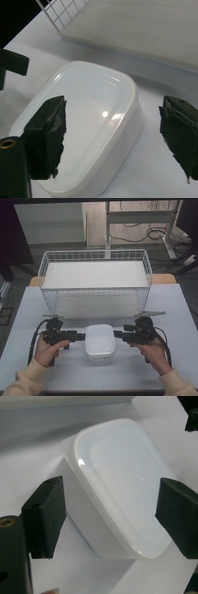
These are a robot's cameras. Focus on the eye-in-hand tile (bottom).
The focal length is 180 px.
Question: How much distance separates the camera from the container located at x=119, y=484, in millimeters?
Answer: 148

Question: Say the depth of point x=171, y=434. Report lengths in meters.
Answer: 0.386

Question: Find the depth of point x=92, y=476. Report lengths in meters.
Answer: 0.135

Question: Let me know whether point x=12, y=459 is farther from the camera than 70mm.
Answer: Yes

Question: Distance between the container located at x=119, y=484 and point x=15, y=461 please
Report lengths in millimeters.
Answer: 104

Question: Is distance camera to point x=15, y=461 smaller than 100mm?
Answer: No

